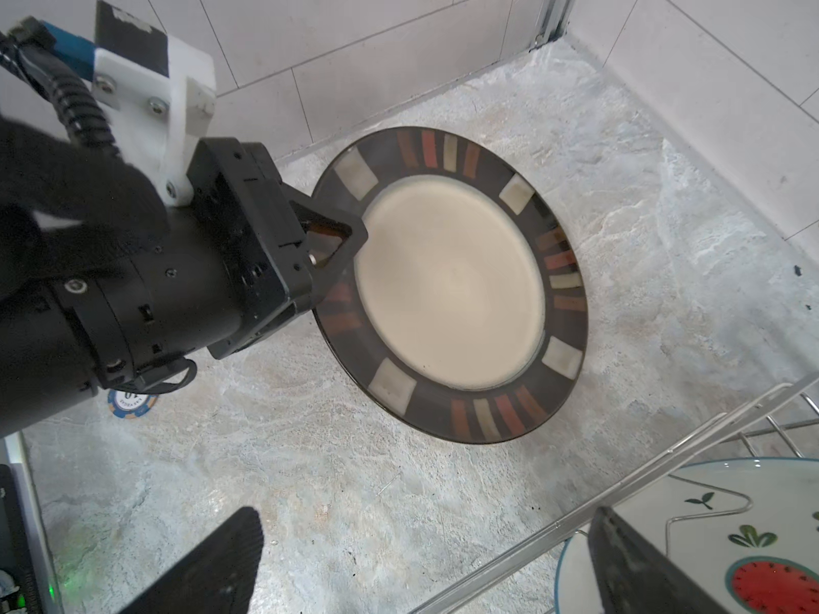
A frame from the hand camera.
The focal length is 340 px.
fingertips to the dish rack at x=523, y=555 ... 22.5cm
